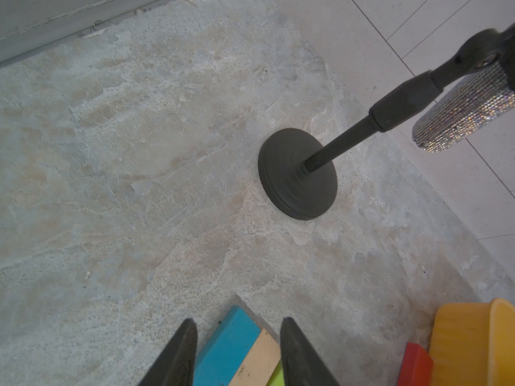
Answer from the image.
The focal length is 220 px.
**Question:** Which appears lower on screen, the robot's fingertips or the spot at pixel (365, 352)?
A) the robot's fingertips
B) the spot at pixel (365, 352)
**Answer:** B) the spot at pixel (365, 352)

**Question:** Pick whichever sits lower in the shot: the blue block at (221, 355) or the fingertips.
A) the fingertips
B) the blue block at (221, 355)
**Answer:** B) the blue block at (221, 355)

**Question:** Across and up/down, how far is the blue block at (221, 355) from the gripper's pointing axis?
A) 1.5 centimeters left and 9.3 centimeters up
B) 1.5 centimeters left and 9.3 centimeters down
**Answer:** B) 1.5 centimeters left and 9.3 centimeters down

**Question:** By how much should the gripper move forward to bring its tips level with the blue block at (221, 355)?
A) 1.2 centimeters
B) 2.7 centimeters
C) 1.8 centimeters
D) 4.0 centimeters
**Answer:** D) 4.0 centimeters

